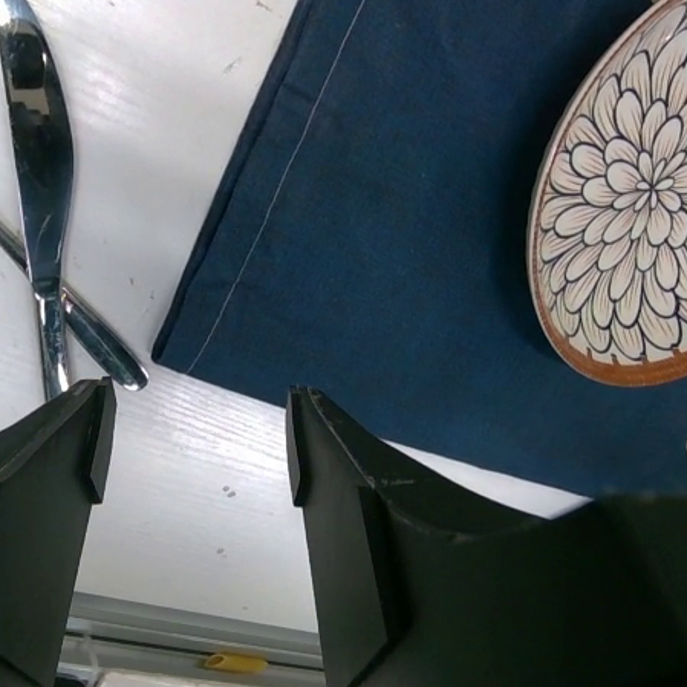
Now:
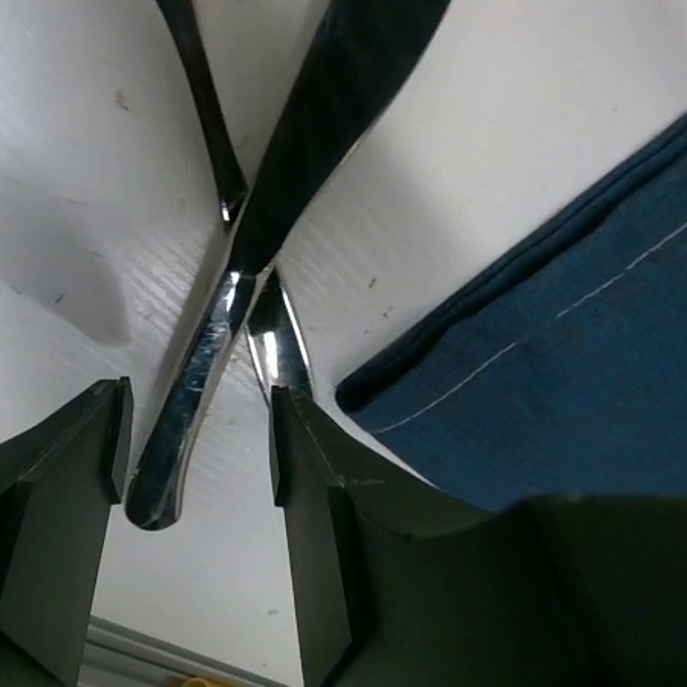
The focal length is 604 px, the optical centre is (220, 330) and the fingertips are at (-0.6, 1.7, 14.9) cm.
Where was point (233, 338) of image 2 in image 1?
[65, 338]
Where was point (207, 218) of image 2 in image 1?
[18, 278]
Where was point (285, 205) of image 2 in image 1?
[50, 255]
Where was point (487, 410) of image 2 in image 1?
[248, 332]
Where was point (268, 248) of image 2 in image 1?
[52, 279]
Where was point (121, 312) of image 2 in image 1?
[2, 348]
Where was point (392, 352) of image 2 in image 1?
[169, 317]
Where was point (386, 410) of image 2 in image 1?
[179, 352]
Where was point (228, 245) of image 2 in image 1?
[31, 287]
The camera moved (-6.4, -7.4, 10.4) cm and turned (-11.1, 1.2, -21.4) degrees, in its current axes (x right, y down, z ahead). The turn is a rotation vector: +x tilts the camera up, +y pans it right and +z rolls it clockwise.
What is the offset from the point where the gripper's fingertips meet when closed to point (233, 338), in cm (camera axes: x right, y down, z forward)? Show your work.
Match in image 1: (65, 338)
Lens distortion: small
Without the rotation = (65, 338) rotated by (11.1, -1.2, 21.4) degrees = (78, 160)
Parallax in y = 160 - 338 = -178 px
Pixels from centre = 160 - 330 = -170 px
Depth = (focal length · move down - pixels from centre · move ahead) / parallax = (604 · (-7.4) - (-170) · 10.4) / (-178) = (-4469.6 - (-1768)) / (-178) = -2701.6 / (-178) = 15.2 cm
Right of the camera = (x - centre x) · depth / focal length = (233 - 220) · 15.2 / 604 = 0.3 cm
Down from the camera = (y - centre y) · depth / focal length = (338 - 330) · 15.2 / 604 = 0.2 cm
Offset = (right, down, depth) - fingertips = (0.3, 0.2, 15.2) - (-0.6, 1.7, 14.9) = (0.9, -1.5, 0.3) cm
Is that point where the fingertips would close? maybe
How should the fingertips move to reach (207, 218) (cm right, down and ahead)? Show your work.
Match in image 1: (18, 278)
Lens distortion: small
Without the rotation = (18, 278) rotated by (11.1, -1.2, 21.4) degrees = (51, 80)
Parallax in x = 51 - 207 = -156 px
Pixels from centre = 51 - 220 = -169 px
Depth = (focal length · move right - pixels from centre · move ahead) / parallax = (604 · (-6.4) - (-169) · 10.4) / (-156) = (-3865.6 - (-1757.6)) / (-156) = -2108 / (-156) = 13.5 cm
Right of the camera = (x - centre x) · depth / focal length = (207 - 220) · 13.5 / 604 = -0.3 cm
Down from the camera = (y - centre y) · depth / focal length = (218 - 330) · 13.5 / 604 = -2.5 cm
Offset = (right, down, depth) - fingertips = (-0.3, -2.5, 13.5) - (-0.6, 1.7, 14.9) = (0.3, -4.2, -1.4) cm
Is that point where the fingertips would close? no
